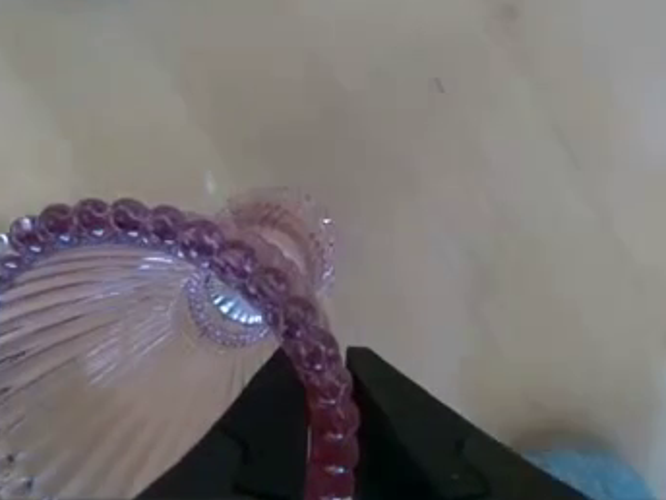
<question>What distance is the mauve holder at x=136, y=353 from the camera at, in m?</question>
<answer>~0.130 m</answer>
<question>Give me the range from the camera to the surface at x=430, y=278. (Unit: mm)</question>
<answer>~215 mm</answer>
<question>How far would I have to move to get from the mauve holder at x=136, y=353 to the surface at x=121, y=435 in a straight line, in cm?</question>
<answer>~1.7 cm</answer>
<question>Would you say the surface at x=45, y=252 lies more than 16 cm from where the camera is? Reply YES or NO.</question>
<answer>NO</answer>
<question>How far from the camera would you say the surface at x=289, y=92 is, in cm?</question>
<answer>~20.0 cm</answer>
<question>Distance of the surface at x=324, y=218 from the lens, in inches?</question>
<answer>~8.4 in</answer>
